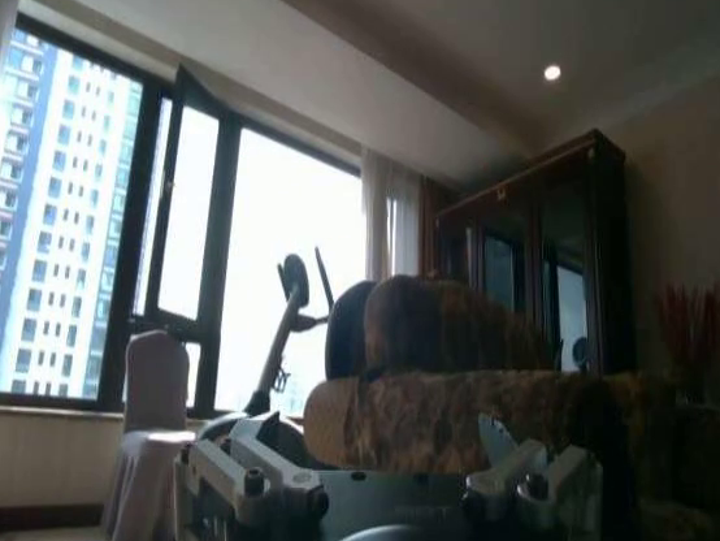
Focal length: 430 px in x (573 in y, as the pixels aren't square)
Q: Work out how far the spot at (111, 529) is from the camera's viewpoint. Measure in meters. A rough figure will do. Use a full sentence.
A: From the viewpoint of this photo, the spot at (111, 529) is 2.20m away.
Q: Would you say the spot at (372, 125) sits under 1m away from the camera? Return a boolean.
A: false
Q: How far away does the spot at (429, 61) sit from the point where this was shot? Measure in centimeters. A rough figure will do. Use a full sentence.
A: Relative to the camera, the spot at (429, 61) sits at a depth of 293cm.
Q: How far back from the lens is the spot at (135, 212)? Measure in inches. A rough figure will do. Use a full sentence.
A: In camera coordinates, the spot at (135, 212) has a depth of 115in.
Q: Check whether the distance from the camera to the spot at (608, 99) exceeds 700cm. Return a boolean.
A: false
